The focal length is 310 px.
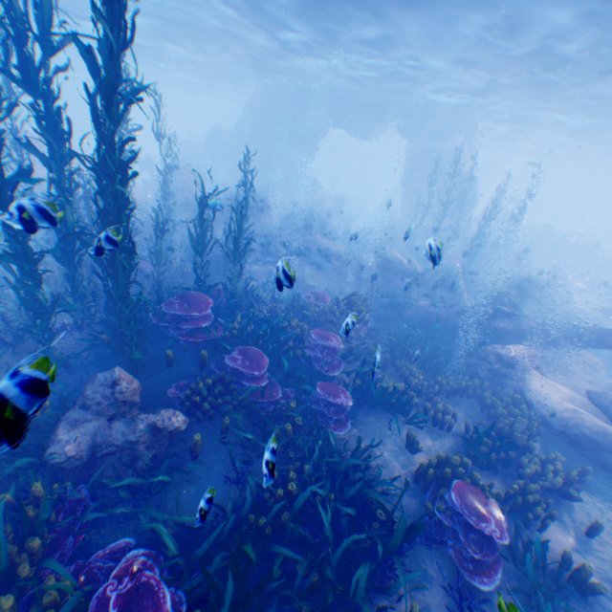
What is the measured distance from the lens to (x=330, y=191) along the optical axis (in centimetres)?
4934

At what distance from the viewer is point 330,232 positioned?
26.3 m

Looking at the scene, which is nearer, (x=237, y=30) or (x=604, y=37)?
(x=604, y=37)

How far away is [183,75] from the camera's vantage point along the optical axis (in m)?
34.2

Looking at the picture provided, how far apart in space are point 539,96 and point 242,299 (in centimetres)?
2579

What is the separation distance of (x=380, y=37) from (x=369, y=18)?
2.13 meters

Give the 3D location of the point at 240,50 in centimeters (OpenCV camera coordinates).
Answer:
(-485, -1895, 2267)

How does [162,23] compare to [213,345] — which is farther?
[162,23]

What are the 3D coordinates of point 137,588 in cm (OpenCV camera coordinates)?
(-195, 326, 353)

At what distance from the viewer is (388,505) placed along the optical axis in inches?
239

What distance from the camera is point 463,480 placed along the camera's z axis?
20.0 ft

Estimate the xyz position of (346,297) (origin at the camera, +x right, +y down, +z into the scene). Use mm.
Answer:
(1543, -309, 11617)

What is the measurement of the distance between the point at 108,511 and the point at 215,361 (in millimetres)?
3686

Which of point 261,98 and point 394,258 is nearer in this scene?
point 394,258

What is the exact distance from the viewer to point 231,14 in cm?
1712

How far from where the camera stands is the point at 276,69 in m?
25.8

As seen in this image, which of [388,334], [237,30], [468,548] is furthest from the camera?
[237,30]

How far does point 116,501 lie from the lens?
17.4 ft

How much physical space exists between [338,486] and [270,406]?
93.1 inches

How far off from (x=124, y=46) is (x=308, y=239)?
14458 mm

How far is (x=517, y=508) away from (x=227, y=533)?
5892mm

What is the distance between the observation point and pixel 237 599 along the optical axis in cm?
410

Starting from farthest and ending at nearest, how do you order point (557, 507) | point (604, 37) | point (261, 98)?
point (261, 98) > point (604, 37) > point (557, 507)
